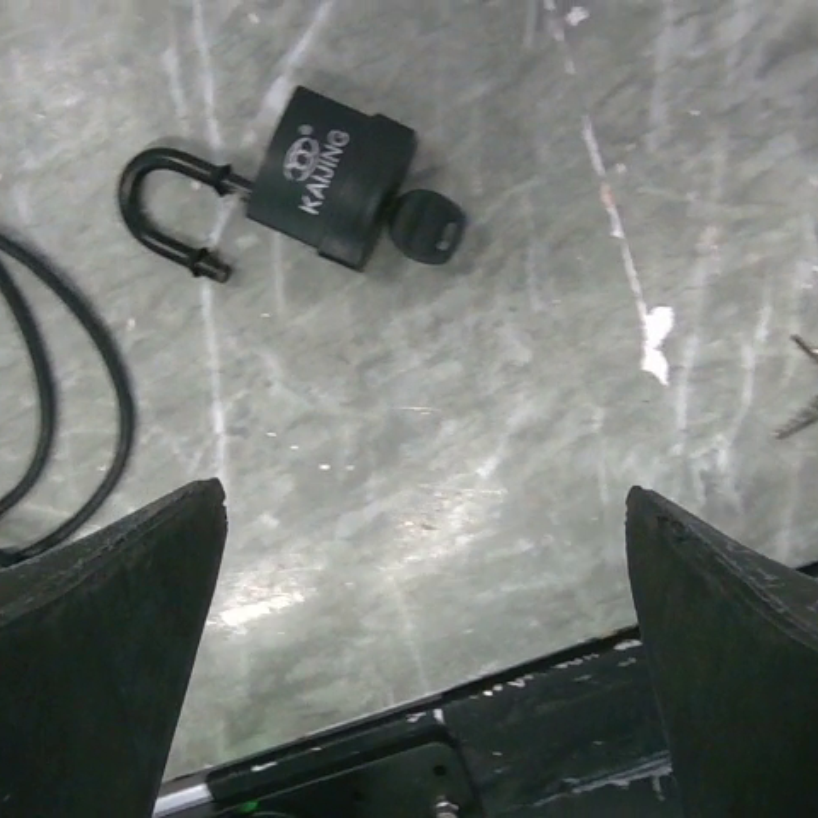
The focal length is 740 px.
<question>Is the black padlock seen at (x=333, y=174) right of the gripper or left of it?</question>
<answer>left</answer>
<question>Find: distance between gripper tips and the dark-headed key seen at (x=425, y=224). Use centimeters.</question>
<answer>15.8</answer>
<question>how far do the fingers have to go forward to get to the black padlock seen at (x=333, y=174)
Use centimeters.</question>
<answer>15.6</answer>
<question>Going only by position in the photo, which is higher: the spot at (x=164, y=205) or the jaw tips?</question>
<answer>the spot at (x=164, y=205)</answer>
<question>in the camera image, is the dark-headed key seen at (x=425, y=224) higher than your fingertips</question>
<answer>yes</answer>
